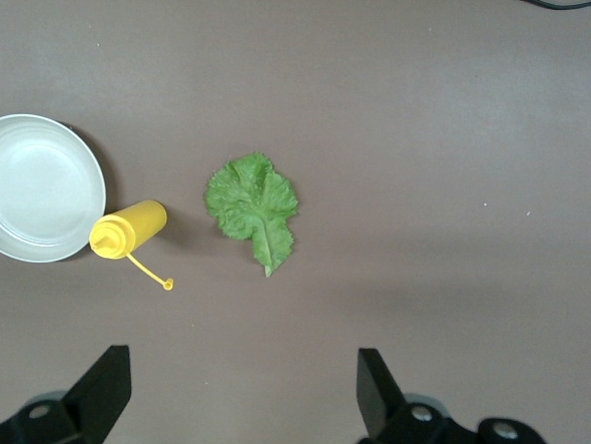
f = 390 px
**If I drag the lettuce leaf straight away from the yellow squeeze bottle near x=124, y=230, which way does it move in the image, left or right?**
Right

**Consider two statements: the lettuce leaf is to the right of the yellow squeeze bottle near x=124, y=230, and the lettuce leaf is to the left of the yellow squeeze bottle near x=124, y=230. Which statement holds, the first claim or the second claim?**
The first claim

